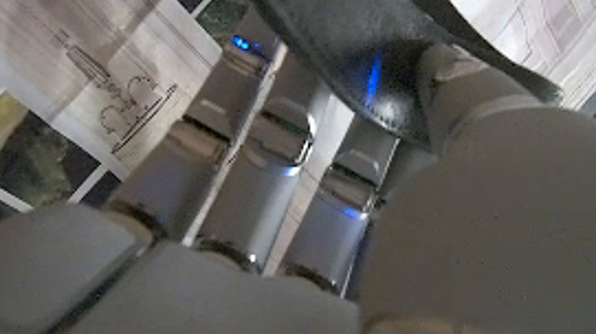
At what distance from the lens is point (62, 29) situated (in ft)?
1.720

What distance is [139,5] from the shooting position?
521 mm

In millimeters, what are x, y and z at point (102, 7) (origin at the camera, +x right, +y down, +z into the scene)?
(-201, -152, 515)

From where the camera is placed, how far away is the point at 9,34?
1.674 ft

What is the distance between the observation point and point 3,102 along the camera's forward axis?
1.722 feet

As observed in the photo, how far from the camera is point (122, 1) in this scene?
1.694ft

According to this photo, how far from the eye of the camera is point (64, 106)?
1.803ft

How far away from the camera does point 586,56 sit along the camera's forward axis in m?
0.835

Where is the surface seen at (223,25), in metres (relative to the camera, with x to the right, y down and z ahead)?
(-0.083, -0.148, 0.556)

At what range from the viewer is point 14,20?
50.9 centimetres

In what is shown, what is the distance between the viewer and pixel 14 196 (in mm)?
554

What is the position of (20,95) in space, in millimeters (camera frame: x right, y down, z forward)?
(-291, -70, 530)
